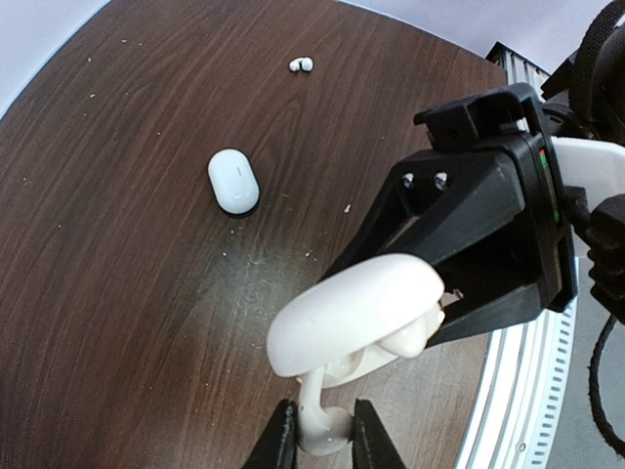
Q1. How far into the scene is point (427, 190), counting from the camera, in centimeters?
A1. 12.5 centimeters

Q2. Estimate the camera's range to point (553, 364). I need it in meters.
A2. 0.293 meters

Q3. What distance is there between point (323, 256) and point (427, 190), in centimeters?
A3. 18.4 centimeters

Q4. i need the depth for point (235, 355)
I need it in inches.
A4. 10.4 inches

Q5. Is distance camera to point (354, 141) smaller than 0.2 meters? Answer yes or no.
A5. no

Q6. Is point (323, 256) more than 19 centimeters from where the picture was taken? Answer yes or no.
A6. yes

